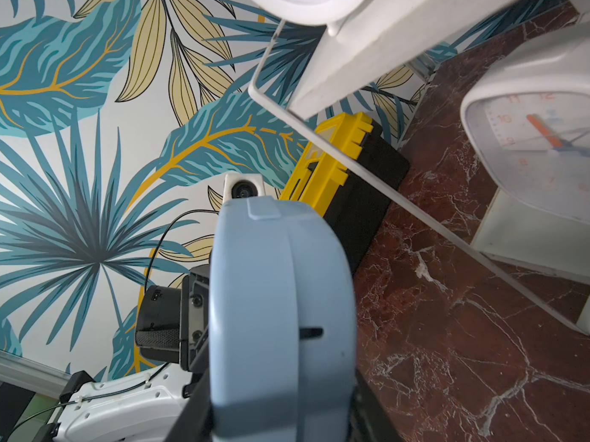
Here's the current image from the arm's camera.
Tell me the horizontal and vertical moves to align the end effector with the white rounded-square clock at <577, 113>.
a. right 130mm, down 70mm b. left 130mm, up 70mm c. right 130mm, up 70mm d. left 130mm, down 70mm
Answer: c
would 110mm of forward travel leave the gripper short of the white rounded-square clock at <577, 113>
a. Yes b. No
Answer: b
